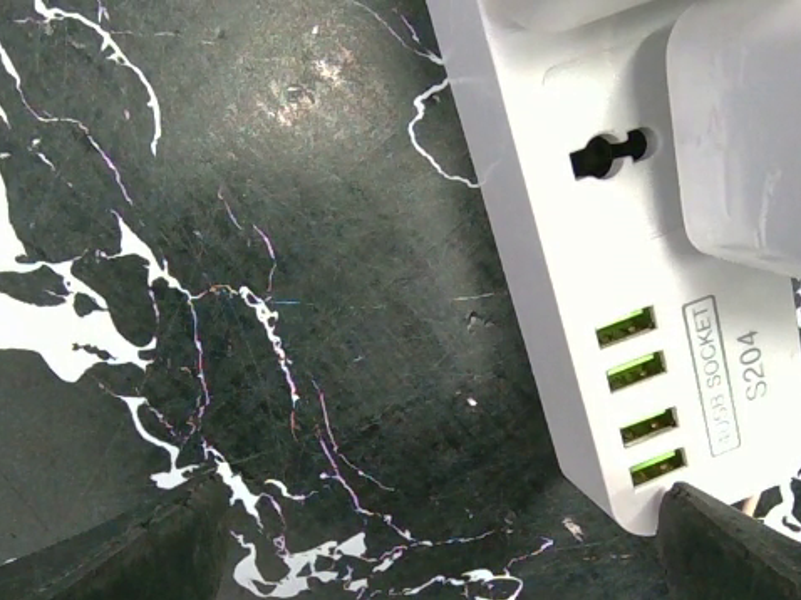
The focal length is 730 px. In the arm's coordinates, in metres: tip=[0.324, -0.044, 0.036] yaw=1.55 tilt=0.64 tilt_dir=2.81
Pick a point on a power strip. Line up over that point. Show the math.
Power strip: at (656, 325)
Going straight down, the gripper lands at: (421, 459)
Error right in the image: about 0.041 m
Error up in the image: about 0.036 m
Image right, in the arm's axes = (cos(yaw), sin(yaw)) = (cos(1.55), sin(1.55)) = (0.021, 1.000)
Image up, in the arm's axes = (-sin(yaw), cos(yaw)) = (-1.000, 0.021)
Move = error right * image right + error up * image up = 0.041 * (0.021, 1.000) + 0.036 * (-1.000, 0.021) = (-0.035, 0.042) m
New position = tip + move = (0.324, -0.044) + (-0.035, 0.042) = (0.289, -0.002) m
Length of the move = sqrt((-0.035)^2 + 0.042^2) = 0.055 m
Lined up already (within 0.02 m)? 0.055 >= 0.02, so no
